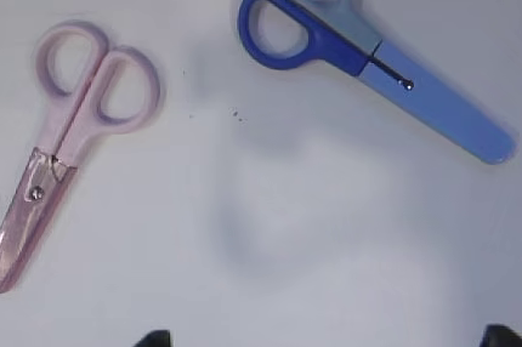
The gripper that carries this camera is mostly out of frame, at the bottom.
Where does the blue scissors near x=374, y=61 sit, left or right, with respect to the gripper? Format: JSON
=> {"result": "right"}
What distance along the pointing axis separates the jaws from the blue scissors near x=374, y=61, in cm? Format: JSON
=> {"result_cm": 14.0}
